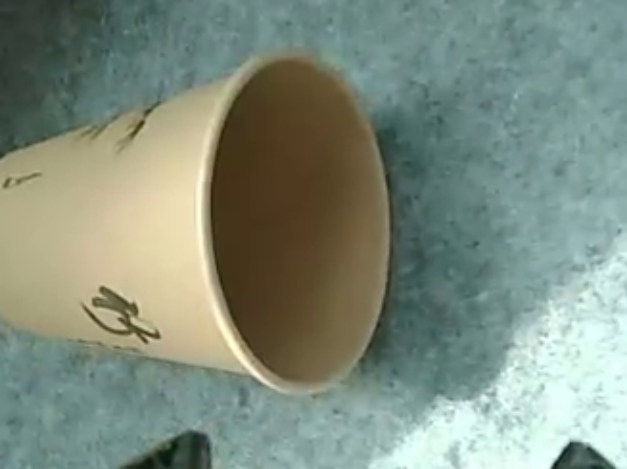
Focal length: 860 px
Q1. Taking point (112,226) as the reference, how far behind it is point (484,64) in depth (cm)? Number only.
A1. 4.2

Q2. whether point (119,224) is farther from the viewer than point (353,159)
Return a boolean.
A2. False

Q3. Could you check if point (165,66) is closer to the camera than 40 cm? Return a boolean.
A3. True

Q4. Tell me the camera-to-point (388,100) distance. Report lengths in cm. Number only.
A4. 22.8

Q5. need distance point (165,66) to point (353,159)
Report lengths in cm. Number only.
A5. 7.4

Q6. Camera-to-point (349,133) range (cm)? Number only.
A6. 21.1

